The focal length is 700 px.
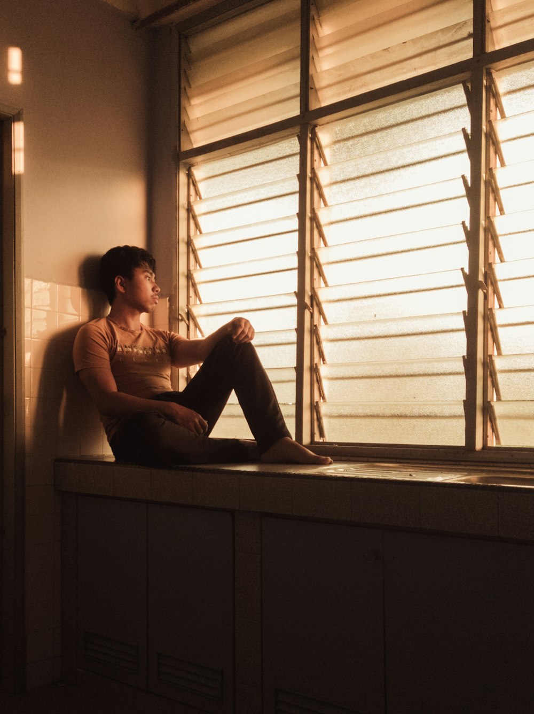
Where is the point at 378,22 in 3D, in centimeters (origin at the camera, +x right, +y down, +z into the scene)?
(49, -146, 304)

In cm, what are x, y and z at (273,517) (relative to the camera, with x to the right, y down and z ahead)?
(2, 53, 230)

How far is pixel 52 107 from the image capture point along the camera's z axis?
3.26 meters

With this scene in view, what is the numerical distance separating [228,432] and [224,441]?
68 cm

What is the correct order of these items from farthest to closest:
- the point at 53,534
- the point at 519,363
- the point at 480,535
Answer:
1. the point at 53,534
2. the point at 519,363
3. the point at 480,535

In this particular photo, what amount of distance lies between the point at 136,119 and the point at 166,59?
15.5 inches

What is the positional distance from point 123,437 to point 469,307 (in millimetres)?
1440

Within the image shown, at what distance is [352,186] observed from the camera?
10.1ft

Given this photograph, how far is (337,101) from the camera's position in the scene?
10.3 ft

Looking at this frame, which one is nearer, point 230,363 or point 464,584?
point 464,584

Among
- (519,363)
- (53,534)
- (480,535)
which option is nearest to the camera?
(480,535)

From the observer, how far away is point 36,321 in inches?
121

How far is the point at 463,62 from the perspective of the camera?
2725 millimetres

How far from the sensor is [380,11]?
3.04 metres

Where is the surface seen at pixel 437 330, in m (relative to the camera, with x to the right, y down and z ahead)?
(0.68, -0.11, 2.79)

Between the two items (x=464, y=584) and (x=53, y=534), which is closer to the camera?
(x=464, y=584)

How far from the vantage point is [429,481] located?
1.92 metres

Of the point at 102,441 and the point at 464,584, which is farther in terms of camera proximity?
the point at 102,441

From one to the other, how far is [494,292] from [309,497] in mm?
1114

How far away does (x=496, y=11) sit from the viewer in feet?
8.91

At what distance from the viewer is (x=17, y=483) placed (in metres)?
2.96

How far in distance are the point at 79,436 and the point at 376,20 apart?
2.29 m

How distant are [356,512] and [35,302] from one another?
1.78 m
